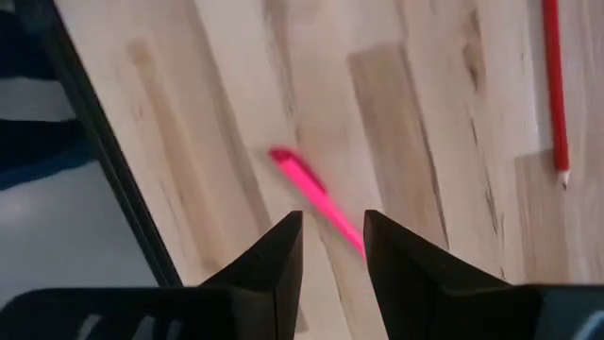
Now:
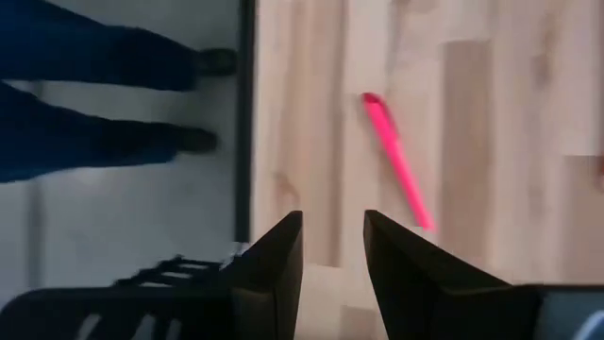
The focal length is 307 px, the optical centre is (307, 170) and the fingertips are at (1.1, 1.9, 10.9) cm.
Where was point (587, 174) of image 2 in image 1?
[541, 171]
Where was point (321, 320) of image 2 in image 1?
out of view
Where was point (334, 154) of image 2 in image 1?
[260, 224]
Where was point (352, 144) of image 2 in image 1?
[275, 207]
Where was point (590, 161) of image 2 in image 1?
[541, 158]
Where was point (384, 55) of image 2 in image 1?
[277, 87]
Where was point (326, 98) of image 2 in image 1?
[226, 163]
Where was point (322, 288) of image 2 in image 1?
out of view
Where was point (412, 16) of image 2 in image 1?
[297, 26]
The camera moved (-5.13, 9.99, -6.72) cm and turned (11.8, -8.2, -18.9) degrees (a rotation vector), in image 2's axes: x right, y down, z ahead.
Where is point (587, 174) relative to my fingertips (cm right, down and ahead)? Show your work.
Same point in image 1: (541, 171)
Lens distortion: small
With the camera's turn undone = (541, 171) rotated by (-11.8, 8.2, 18.9) degrees = (607, 339)
Disparity in y = 339 - 174 = 165 px
Pixels from centre = 339 - 170 = 169 px
Depth = (focal length * move down - pixels from centre * move ahead) / disparity = (307 * 9.99 - 169 * (-6.72)) / 165 = (3066.93 - (-1135.68)) / 165 = 4202.61 / 165 = 25.5 cm
Right of the camera ≈ 23.6 cm
Down from the camera ≈ 0.3 cm
From the fingertips = (right, down, depth) - fingertips = (23.6, 0.3, 25.5) - (1.1, 1.9, 10.9) = (22.5, -1.6, 14.6) cm
If I closed now, would that point be between the fingertips? no
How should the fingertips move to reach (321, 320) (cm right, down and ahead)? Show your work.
Same point in image 1: out of view, so can't triangulate
Estimated depth ≈ 31.0 cm
Right of the camera ≈ 1.4 cm
Down from the camera ≈ 15.3 cm
From the fingertips = (right, down, depth) - fingertips = (1.4, 15.3, 31.0) - (1.1, 1.9, 10.9) = (0.3, 13.4, 20.1) cm
If I closed now, would that point be between the fingertips? no
